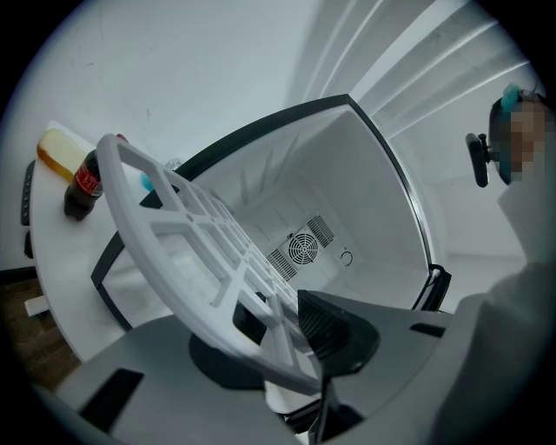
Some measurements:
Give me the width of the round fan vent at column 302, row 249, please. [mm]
around 82 mm

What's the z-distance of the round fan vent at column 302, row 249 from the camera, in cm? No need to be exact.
around 34 cm

